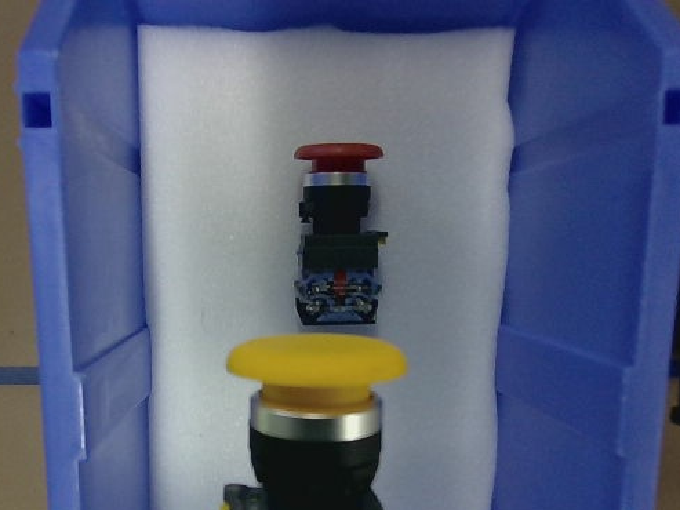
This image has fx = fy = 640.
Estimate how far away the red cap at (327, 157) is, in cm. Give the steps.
Actual size ≈ 3.5 cm
Edges: (295, 157), (378, 157)
Size in pixels = 378 - 295 = 83 px
Distance from the camera = focal length · actual size / size in pixels = 640 · 3.5 / 83 = 27.0 cm
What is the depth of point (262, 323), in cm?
30.8
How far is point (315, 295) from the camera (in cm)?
27.8
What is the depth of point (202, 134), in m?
0.295
